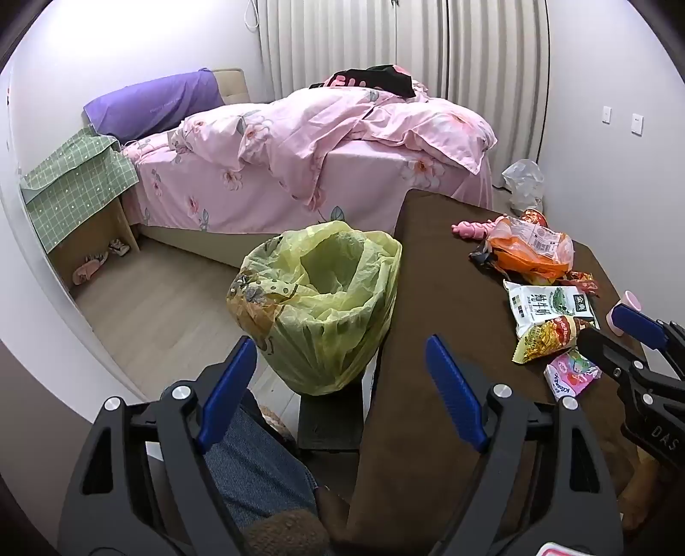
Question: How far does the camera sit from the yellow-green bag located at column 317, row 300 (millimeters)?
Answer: 369

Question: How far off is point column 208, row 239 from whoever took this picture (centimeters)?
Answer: 107

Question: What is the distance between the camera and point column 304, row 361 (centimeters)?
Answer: 32

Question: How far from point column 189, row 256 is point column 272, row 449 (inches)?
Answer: 49

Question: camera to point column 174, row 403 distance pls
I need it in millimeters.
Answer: 63

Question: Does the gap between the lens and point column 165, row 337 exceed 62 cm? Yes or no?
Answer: yes

